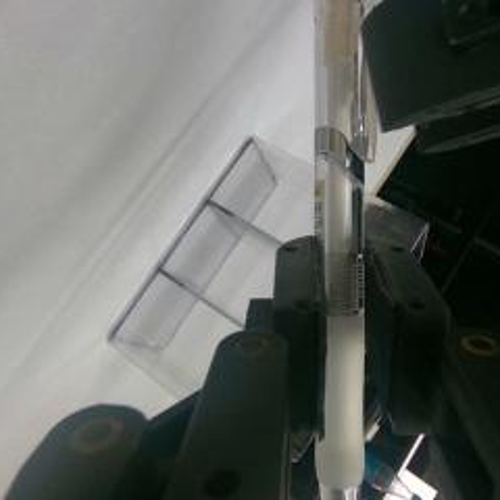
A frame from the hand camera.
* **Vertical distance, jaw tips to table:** 97 mm
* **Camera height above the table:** 120 mm
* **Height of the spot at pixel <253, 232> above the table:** 32 mm
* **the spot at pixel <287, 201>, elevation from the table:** 39 mm
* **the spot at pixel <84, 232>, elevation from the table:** 0 mm
